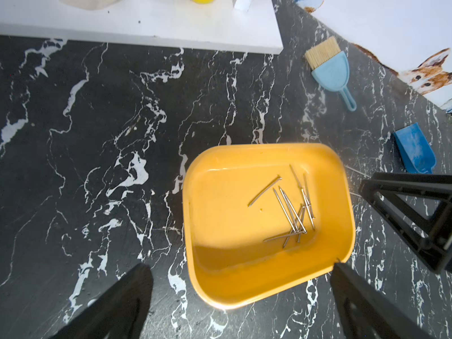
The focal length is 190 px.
**Question:** Looking at this frame, should the TCP go left to align with the light blue brush?
**Answer:** Nope.

**Question:** Still short of the light blue brush after the jaws advance 0.2m straight ahead?
**Answer:** Yep.

**Question:** Measure how far the light blue brush sits above or below the gripper's centerline in the wrist view. I need it in m.
**Answer:** 0.095 up

